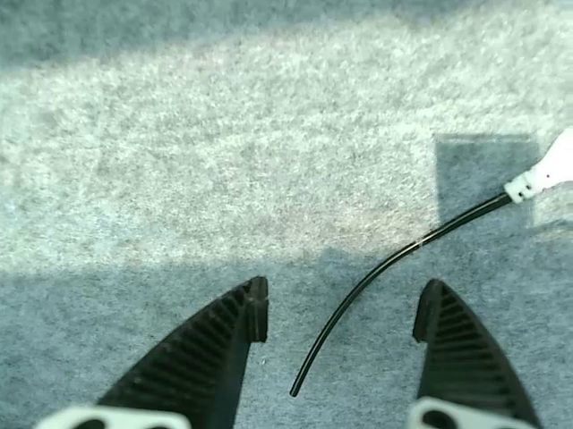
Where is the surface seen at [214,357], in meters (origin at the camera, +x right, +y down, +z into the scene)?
(-0.019, 0.033, 0.092)

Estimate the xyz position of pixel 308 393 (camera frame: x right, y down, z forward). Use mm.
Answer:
(6, 99, 225)

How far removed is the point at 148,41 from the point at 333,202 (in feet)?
0.294

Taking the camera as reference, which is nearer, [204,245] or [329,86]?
[329,86]

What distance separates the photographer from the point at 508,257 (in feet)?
0.580

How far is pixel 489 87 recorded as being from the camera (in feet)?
0.465

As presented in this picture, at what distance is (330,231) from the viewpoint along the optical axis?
0.172 m

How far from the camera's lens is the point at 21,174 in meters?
0.164

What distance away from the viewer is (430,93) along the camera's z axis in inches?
5.65

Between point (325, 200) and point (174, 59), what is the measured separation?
0.252 feet

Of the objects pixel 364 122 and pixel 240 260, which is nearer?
pixel 364 122

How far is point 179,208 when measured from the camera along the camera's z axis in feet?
0.555

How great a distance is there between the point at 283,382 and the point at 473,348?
15.0cm

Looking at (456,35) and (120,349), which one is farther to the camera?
(120,349)

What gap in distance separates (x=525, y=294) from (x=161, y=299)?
6.70 inches

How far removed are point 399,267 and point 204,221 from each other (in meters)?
0.089

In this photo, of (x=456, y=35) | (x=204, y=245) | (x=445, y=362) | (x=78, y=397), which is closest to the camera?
(x=445, y=362)

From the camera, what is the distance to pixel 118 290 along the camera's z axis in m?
0.192

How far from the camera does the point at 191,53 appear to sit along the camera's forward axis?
0.458 feet

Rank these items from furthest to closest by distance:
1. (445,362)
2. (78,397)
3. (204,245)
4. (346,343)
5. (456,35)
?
(78,397), (346,343), (204,245), (456,35), (445,362)

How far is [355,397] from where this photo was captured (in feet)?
0.742

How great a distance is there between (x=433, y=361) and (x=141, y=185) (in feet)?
0.420

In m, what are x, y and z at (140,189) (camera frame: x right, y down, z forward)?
(-0.064, -0.011, 0.165)
